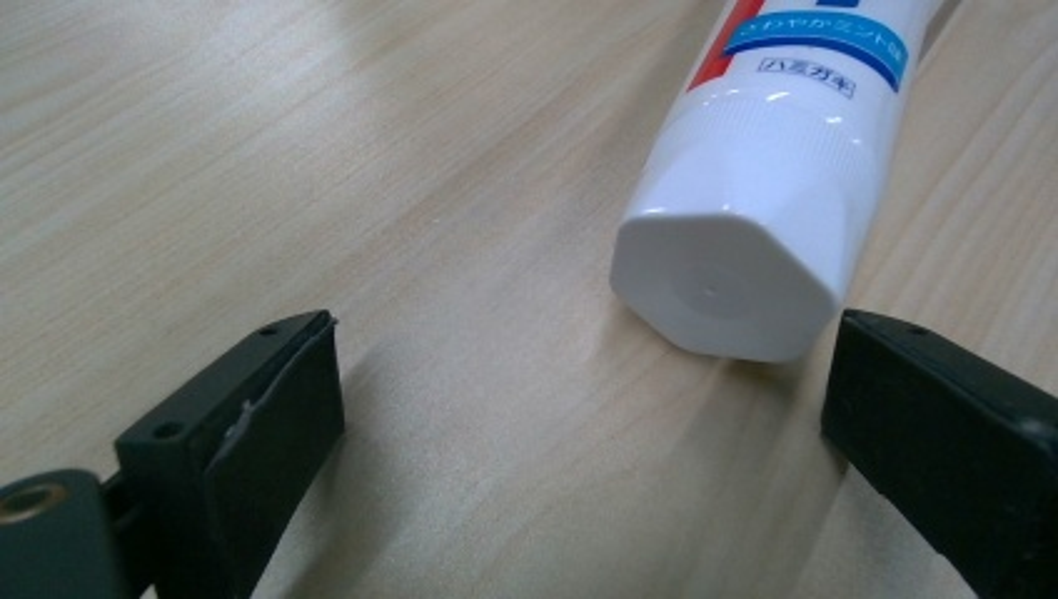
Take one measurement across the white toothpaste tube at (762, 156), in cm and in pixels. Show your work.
Real size ≈ 3.5 cm
Opposite edges: (666, 122), (877, 198)
Size in pixels = sqrt((877 - 666)^2 + (198 - 122)^2) = 224 px
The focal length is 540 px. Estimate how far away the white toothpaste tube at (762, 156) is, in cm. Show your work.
Distance = focal length * real size / size in pixels = 540 * 3.5 / 224 = 8.4 cm
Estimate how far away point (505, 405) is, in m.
0.105
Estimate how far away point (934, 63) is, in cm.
14.9
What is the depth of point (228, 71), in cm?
14.5
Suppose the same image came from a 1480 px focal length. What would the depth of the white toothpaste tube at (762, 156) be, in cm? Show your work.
Distance = focal length * real size / size in pixels = 1480 * 3.5 / 224 = 23.1 cm
